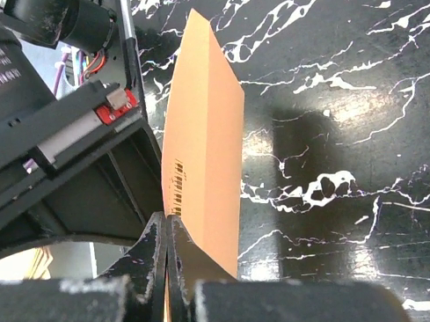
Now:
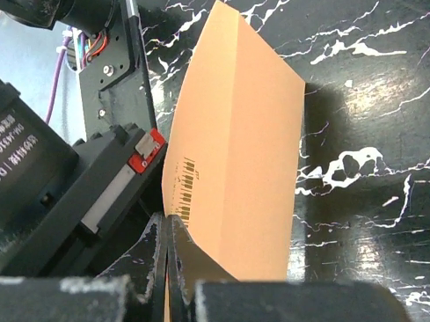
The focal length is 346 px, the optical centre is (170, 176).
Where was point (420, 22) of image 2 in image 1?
[388, 62]
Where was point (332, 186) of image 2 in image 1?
[311, 205]
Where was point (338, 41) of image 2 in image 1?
[317, 74]
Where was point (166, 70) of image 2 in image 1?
[161, 91]
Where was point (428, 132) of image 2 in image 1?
[394, 159]
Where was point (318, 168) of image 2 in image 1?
[299, 188]
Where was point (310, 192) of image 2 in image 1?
[292, 209]
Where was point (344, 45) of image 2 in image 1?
[323, 78]
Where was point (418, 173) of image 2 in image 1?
[385, 196]
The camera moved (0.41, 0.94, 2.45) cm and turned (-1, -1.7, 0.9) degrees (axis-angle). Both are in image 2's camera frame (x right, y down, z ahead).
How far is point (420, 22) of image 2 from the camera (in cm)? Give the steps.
Match in image 1: (388, 62)
Lens distortion: small
With the camera's turn undone = (388, 62) rotated by (1, 1.7, -0.9) degrees = (402, 49)
Parallax in y = 49 - 22 = 27 px
Pixels from centre = 49 - 176 = -127 px
Depth = (focal length * move down - pixels from centre * move ahead) / parallax = (346 * 0.94 - (-127) * 2.45) / 27 = (325.24 - (-311.15)) / 27 = 636.39 / 27 = 23.6 cm
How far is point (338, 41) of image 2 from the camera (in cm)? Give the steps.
Match in image 1: (317, 74)
Lens distortion: small
With the camera's turn undone = (317, 74) rotated by (1, 1.7, -0.9) degrees = (328, 64)
Parallax in y = 64 - 41 = 23 px
Pixels from centre = 64 - 176 = -112 px
Depth = (focal length * move down - pixels from centre * move ahead) / parallax = (346 * 0.94 - (-112) * 2.45) / 23 = (325.24 - (-274.4)) / 23 = 599.64 / 23 = 26.1 cm
